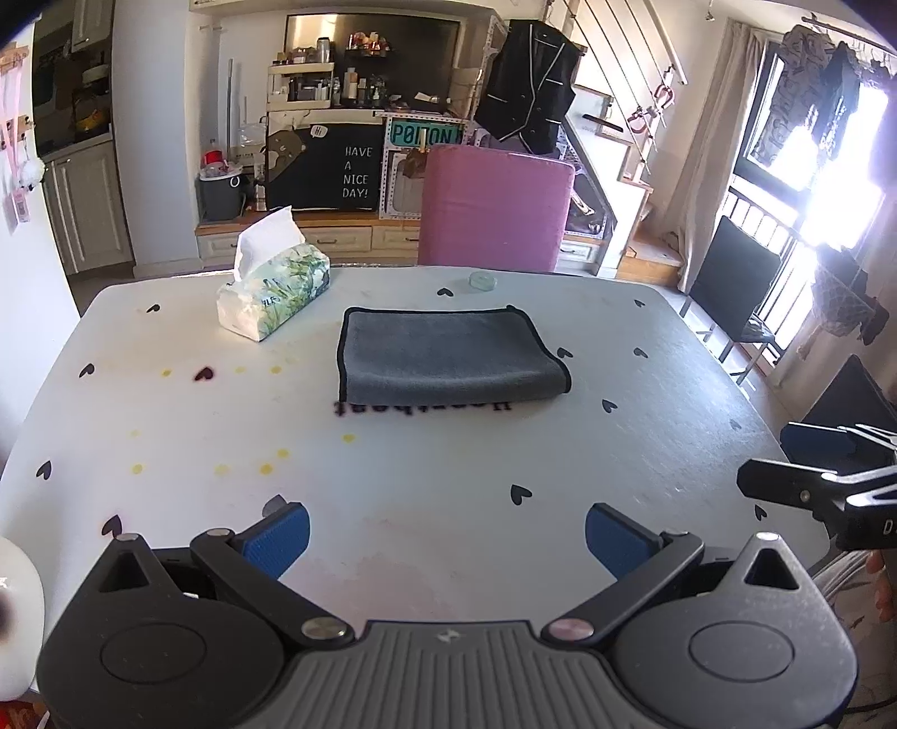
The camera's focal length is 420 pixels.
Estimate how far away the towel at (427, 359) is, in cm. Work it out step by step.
Actual size ~ 29.9 cm
Opposite edges: (337, 361), (558, 357)
Apparent size = sqrt((558 - 337)**2 + (361 - 357)**2) = 221 px
Depth = focal length * actual size / apparent size = 420 * 29.9 / 221 = 56.8 cm
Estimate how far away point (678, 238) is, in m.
2.64
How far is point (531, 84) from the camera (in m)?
1.52
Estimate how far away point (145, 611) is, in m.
0.05
